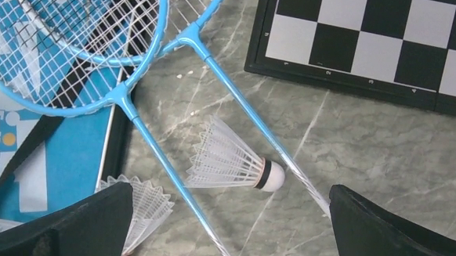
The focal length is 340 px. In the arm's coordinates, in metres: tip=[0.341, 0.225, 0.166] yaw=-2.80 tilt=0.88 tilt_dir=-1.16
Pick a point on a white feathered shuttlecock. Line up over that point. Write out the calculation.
White feathered shuttlecock: at (227, 165)
Going straight down, the gripper lands at: (248, 172)
Error right in the image ≈ -0.015 m
Error up in the image ≈ 0.006 m
Image right, in the arm's axes = (cos(yaw), sin(yaw)) = (cos(-2.80), sin(-2.80)) = (-0.942, -0.335)
Image up, in the arm's axes = (-sin(yaw), cos(yaw)) = (0.335, -0.942)
Move = error right * image right + error up * image up = -0.015 * (-0.942, -0.335) + 0.006 * (0.335, -0.942) = (0.016, -0.001) m
Target = tip + move = (0.341, 0.225) + (0.016, -0.001) = (0.357, 0.224) m
Length of the move = sqrt(0.016^2 + (-0.001)^2) = 0.016 m
Lined up before moving (within 0.02 m)? 0.016 < 0.02, so yes
